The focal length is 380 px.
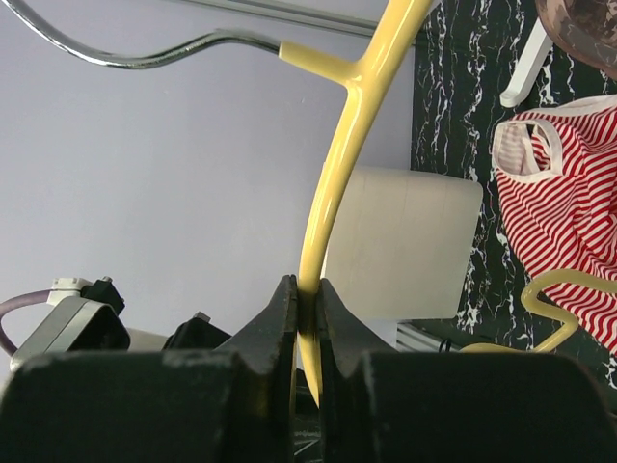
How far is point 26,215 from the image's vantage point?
78.2 centimetres

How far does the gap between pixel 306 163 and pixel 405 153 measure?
0.261 metres

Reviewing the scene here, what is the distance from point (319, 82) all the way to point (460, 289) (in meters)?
0.573

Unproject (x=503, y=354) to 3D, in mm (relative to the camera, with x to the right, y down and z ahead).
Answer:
(17, 11, 34)

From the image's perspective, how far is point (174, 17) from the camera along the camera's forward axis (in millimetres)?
819

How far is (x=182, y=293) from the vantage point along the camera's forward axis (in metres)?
0.858

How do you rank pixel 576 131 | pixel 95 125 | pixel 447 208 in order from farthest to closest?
pixel 95 125 > pixel 447 208 > pixel 576 131

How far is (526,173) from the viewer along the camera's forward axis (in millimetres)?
553

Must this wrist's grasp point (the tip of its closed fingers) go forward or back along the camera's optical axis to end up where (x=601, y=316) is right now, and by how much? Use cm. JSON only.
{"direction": "forward", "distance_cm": 28.9}

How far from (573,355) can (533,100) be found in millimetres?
377

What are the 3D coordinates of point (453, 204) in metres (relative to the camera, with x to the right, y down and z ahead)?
(0.252, -0.056, 0.672)

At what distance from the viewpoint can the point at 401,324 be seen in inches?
37.32

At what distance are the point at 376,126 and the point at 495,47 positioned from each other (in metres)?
0.330

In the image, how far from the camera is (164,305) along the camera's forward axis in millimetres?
852

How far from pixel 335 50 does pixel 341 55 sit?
2.0 cm

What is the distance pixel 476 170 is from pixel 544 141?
0.542 ft

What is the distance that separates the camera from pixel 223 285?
87.4cm

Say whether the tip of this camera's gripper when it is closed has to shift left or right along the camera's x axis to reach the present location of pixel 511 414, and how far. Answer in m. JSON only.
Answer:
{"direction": "right", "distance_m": 0.018}

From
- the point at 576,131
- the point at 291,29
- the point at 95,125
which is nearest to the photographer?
the point at 576,131

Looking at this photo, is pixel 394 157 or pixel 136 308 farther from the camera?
pixel 394 157

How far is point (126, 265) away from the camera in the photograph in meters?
0.830

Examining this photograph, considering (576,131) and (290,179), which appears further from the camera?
(290,179)

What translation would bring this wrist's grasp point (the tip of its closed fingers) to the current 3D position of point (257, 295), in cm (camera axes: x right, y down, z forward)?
(-12.7, 12.2, 74.2)

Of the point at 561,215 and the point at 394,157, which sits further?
the point at 394,157

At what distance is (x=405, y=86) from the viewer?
959mm

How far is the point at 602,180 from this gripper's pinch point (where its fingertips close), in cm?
42.7

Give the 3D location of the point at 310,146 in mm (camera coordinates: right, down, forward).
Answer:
(-4, -214, 904)
